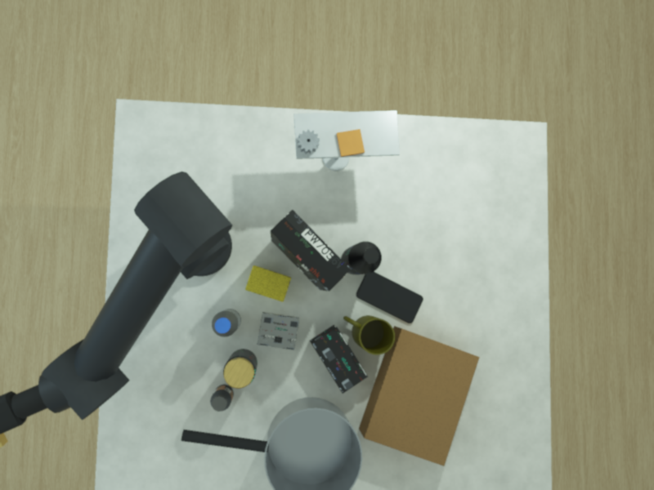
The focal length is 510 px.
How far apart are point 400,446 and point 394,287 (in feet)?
1.14

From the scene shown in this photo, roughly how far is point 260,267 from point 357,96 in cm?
106.4

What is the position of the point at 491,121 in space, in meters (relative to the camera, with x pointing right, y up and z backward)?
(0.405, 0.304, -1.244)

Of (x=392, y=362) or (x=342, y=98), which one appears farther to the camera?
(x=342, y=98)

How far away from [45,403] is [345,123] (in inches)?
30.23

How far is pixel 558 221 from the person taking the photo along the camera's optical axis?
199.8 centimetres

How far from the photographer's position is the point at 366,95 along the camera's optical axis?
1959mm

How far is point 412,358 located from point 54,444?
1374 mm

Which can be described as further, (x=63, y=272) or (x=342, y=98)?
(x=342, y=98)

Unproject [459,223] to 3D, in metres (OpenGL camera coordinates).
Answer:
(0.317, 0.052, -1.215)

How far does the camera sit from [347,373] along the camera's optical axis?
3.577 feet

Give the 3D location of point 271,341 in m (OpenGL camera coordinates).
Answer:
(-0.124, -0.215, -1.123)

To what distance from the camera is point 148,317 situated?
2.892 feet

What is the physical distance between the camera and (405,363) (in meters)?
1.10

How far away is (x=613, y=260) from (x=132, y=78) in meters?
1.98

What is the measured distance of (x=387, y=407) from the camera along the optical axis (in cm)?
109.1

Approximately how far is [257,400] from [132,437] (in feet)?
0.92

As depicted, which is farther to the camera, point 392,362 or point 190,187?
point 392,362

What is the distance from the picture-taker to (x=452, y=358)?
1113mm

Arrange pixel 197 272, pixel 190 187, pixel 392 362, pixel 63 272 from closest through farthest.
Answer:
pixel 190 187 < pixel 197 272 < pixel 392 362 < pixel 63 272

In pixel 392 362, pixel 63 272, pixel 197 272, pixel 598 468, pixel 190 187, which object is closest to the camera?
pixel 190 187

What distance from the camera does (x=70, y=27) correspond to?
186.5cm

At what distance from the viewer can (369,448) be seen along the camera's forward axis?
1.15m
